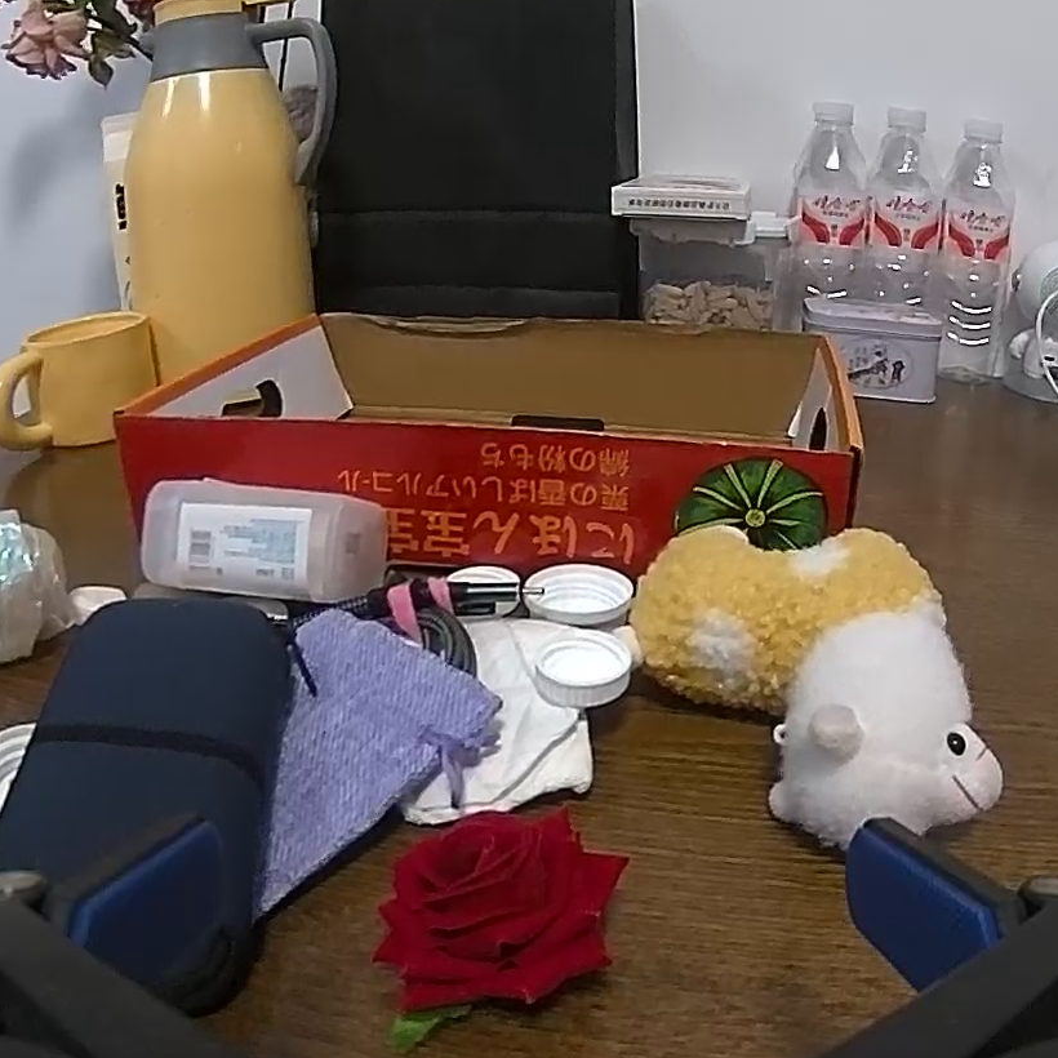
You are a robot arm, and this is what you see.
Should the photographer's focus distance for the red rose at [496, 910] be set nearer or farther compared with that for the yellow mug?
nearer
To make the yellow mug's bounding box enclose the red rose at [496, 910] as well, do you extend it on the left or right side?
right
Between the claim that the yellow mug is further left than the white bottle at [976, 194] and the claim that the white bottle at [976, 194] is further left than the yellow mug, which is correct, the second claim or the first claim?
the first claim
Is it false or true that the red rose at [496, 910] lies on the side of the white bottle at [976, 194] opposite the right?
true
